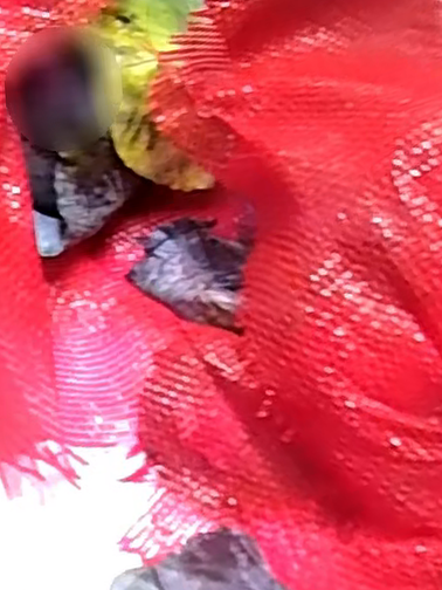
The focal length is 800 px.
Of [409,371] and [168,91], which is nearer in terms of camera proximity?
[409,371]

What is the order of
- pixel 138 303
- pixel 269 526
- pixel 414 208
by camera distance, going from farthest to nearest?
pixel 138 303 → pixel 269 526 → pixel 414 208

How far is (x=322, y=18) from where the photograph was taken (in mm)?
541

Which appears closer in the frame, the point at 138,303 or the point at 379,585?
the point at 379,585

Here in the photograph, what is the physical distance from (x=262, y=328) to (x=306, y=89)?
14.0 cm

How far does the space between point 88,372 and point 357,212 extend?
17.5 cm

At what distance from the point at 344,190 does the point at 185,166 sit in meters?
0.154

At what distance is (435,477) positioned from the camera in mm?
394

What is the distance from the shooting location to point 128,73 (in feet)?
1.562

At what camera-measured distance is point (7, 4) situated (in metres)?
0.427

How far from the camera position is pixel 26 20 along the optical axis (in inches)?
16.95

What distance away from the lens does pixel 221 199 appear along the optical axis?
542 mm

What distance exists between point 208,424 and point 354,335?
0.334 feet

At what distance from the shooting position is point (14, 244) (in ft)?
1.355

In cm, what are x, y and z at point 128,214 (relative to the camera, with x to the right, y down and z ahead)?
(-6.2, -5.4, 53.2)

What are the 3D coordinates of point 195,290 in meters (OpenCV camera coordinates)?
(-0.015, -0.003, 0.492)

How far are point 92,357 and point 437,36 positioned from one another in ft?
1.191

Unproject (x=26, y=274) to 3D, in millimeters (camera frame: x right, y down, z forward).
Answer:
(-100, -11, 413)

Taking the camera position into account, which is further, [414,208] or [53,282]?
[53,282]

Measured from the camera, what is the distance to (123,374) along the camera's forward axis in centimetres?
45.4

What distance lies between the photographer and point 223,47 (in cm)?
49.7

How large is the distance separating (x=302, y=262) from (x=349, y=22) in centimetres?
24.1

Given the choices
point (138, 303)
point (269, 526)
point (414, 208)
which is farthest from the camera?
point (138, 303)
